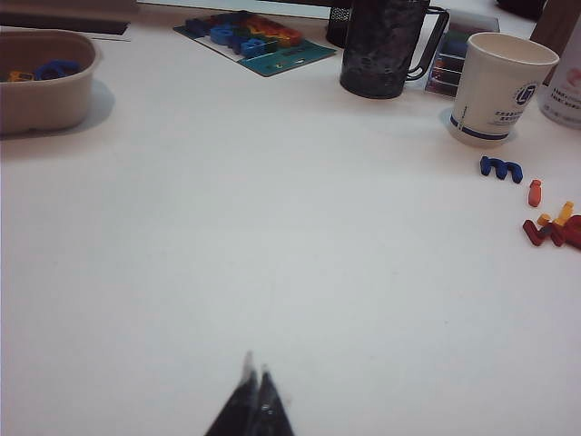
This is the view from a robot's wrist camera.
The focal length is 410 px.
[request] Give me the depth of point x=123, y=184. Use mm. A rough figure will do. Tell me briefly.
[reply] The depth of point x=123, y=184 is 298 millimetres.
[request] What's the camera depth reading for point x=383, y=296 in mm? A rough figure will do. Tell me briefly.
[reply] By my estimate, point x=383, y=296 is 246 millimetres from the camera.
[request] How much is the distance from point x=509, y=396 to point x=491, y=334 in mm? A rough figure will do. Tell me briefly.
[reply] As the crow flies, point x=509, y=396 to point x=491, y=334 is 36 millimetres.
